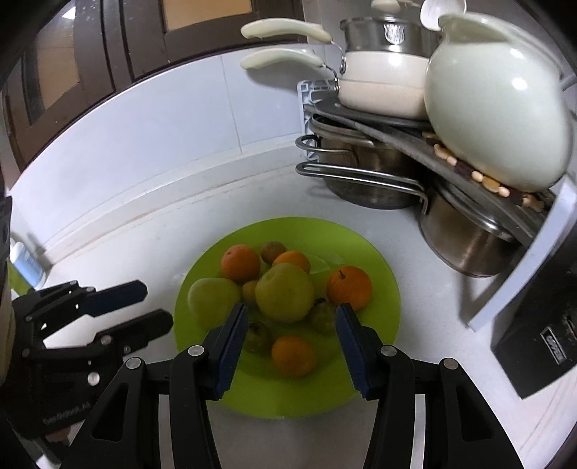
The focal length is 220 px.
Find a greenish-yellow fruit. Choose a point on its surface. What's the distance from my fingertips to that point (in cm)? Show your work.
Where the fingertips would meet: pixel (293, 308), depth ≈ 12.9 cm
Greenish-yellow fruit: pixel (285, 292), depth ≈ 16.9 cm
Ahead = object depth - fingertip depth = 16.9 - 12.9 = 4.0 cm
Right of the fingertips ≈ -0.6 cm
Down from the fingertips ≈ -0.2 cm
Total distance = sqrt(ahead^2 + right^2 + down^2) = sqrt(4.0^2 + (-0.6)^2 + (-0.2)^2) = 4.0 cm
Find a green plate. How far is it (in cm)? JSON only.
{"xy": [259, 393], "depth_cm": 14.5}
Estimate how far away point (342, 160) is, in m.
0.269
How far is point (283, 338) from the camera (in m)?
0.163
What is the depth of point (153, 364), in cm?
6.7
